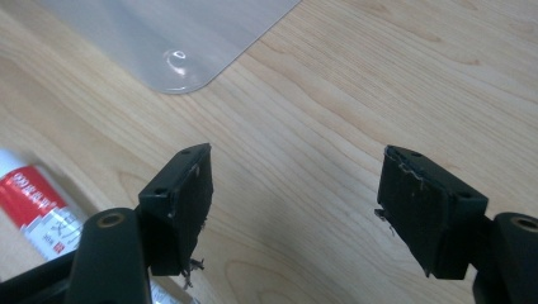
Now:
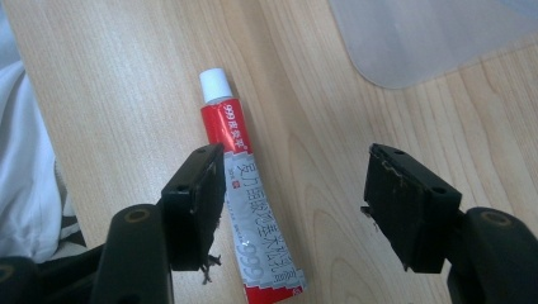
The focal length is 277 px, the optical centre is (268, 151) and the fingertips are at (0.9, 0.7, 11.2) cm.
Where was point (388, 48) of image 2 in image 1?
[163, 52]
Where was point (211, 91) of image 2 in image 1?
out of view
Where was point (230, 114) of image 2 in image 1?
[21, 181]
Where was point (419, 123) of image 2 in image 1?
[235, 103]
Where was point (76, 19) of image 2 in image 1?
out of view
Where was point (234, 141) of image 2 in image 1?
[37, 204]
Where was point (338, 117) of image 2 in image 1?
[159, 135]
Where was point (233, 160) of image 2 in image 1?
[43, 224]
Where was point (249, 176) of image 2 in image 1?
[68, 231]
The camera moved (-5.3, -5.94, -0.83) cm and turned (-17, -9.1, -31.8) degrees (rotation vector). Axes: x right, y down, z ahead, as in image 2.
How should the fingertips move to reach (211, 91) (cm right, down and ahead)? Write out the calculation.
Match in image 1: out of view, so can't triangulate
Estimated depth ≈ 14.1 cm
Right of the camera = (x - centre x) * depth / focal length = (211 - 268) * 14.1 / 277 = -2.9 cm
Down from the camera = (y - centre y) * depth / focal length = (91 - 151) * 14.1 / 277 = -3.1 cm
Offset = (right, down, depth) - fingertips = (-2.9, -3.1, 14.1) - (0.9, 0.7, 11.2) = (-3.8, -3.8, 2.9) cm
Is that point where the fingertips would close? no
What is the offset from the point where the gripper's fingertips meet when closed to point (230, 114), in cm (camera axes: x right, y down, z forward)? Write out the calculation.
Match in image 1: (21, 181)
Lens distortion: small
With the camera's turn undone = (21, 181) rotated by (17, 9.1, 31.8) degrees = (115, -16)
Parallax in y = -16 - 114 = -130 px
Pixels from centre = -16 - 151 = -167 px
Depth = (focal length * move down - pixels from centre * move ahead) / parallax = (277 * (-5.94) - (-167) * (-0.83)) / (-130) = (-1645.38 - 138.61) / (-130) = -1783.99 / (-130) = 13.7 cm
Right of the camera = (x - centre x) * depth / focal length = (230 - 268) * 13.7 / 277 = -1.9 cm
Down from the camera = (y - centre y) * depth / focal length = (114 - 151) * 13.7 / 277 = -1.8 cm
Offset = (right, down, depth) - fingertips = (-1.9, -1.8, 13.7) - (0.9, 0.7, 11.2) = (-2.8, -2.5, 2.5) cm
Is that point where the fingertips would close? no
